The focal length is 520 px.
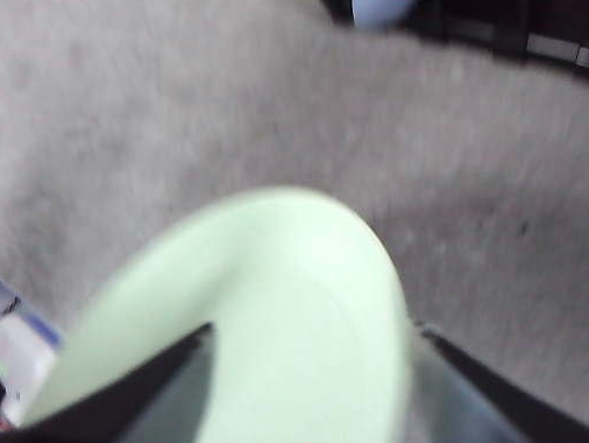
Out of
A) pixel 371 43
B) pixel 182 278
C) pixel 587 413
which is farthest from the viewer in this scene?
pixel 371 43

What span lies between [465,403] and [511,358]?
0.829ft

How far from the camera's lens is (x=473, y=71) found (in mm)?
376

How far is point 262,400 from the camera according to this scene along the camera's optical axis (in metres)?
0.205

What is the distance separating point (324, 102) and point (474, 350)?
224 millimetres

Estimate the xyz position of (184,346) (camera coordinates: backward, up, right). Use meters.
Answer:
(-0.112, -0.026, -0.023)

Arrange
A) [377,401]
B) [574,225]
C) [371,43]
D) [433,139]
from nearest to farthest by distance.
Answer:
[377,401] < [574,225] < [433,139] < [371,43]

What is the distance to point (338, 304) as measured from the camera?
199 millimetres

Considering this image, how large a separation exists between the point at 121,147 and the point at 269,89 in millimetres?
170

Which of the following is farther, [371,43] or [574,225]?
[371,43]

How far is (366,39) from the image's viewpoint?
0.424 m

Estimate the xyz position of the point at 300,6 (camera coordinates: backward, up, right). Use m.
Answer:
(-0.462, 0.186, 0.006)

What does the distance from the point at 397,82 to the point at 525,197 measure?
0.434 feet

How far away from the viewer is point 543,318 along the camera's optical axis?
0.319 metres

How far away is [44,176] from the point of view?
0.576 metres

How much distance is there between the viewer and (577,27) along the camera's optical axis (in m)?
0.335

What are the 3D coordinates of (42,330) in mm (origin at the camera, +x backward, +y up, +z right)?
(-528, -107, -247)

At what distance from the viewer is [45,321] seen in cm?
52.6

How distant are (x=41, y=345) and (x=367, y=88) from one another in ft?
1.291

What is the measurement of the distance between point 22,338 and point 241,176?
28.5 centimetres

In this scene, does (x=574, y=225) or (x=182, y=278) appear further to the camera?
(x=574, y=225)

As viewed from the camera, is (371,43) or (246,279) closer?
(246,279)

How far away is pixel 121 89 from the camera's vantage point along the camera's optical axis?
55.0 centimetres
